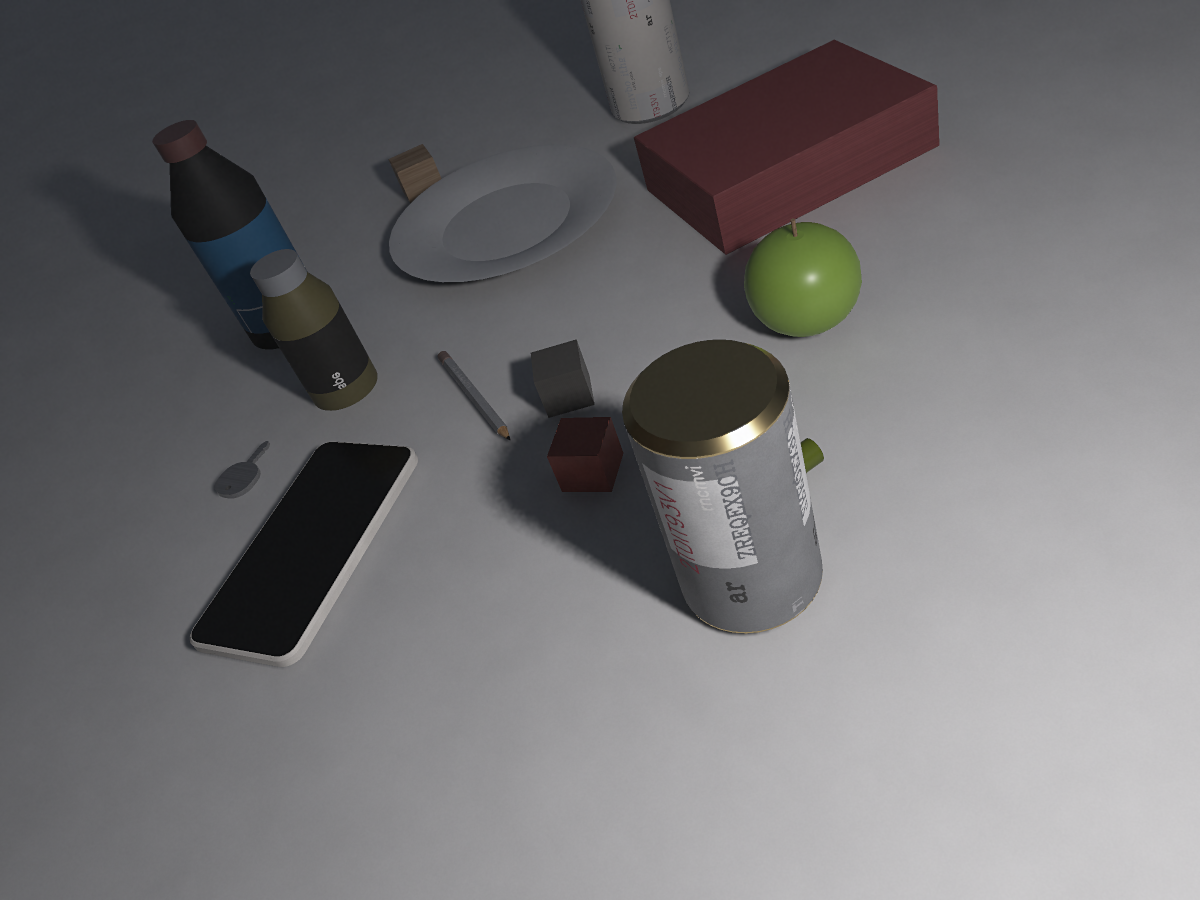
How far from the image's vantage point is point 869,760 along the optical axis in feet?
1.311

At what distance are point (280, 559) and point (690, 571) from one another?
24.9cm

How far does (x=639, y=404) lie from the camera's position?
15.62 inches

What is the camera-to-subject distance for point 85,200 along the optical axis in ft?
3.359

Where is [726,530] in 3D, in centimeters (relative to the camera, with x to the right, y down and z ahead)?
(5.0, 3.2, 40.2)

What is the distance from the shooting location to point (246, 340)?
29.49 inches

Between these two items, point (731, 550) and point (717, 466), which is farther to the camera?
point (731, 550)

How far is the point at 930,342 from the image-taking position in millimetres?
556

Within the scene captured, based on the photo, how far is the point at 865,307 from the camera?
59.1cm

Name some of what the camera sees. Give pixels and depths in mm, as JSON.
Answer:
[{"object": "block", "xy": [415, 171], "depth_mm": 813}, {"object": "pencil", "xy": [474, 395], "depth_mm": 619}]

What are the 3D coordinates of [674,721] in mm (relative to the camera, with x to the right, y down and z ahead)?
(32, 116, 434)

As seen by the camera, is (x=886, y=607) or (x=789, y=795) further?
(x=886, y=607)

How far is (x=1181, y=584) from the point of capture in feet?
1.368

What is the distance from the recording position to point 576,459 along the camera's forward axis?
0.527 metres

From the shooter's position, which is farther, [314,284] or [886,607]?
[314,284]

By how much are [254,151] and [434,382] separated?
0.486 meters

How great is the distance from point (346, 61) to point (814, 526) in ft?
2.911

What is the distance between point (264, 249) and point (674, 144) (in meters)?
0.287
